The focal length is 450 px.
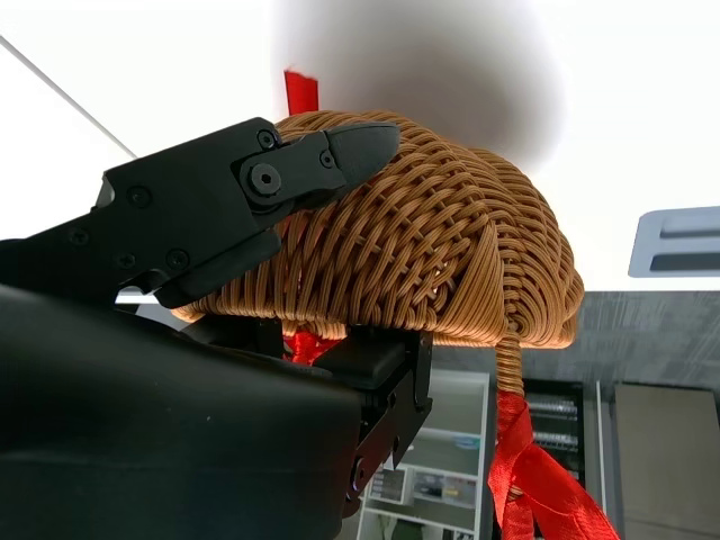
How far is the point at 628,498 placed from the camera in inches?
72.90

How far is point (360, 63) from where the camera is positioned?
10.00 inches

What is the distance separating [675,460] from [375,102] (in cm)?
223.6

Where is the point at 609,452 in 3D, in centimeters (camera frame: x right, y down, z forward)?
(114.5, 83.6, 204.0)

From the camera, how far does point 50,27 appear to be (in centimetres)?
27.7

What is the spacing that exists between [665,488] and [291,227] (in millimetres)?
2318

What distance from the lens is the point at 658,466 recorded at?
1.864 m

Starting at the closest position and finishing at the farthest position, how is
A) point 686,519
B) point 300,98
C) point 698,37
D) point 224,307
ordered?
point 224,307
point 698,37
point 300,98
point 686,519

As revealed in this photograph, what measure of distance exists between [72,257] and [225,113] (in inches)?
10.94

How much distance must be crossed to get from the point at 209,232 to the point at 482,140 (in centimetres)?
24.7

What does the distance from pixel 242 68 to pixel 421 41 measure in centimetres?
11.4

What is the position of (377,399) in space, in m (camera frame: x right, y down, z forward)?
(0.004, 0.032, 0.112)

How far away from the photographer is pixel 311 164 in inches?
3.46

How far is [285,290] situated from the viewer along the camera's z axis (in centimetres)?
11.7

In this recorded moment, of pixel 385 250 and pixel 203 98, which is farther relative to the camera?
pixel 203 98

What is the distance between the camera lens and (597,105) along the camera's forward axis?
245mm

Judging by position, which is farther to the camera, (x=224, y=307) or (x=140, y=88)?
(x=140, y=88)

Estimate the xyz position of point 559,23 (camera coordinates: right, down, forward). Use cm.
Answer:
(9.4, -11.9, 20.9)

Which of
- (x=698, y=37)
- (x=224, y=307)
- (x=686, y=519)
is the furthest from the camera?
(x=686, y=519)

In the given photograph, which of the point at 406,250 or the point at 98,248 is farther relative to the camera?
the point at 406,250

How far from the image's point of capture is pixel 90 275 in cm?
6.8

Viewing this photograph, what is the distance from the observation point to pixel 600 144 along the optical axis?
0.890 ft

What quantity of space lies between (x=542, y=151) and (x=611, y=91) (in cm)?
5.6
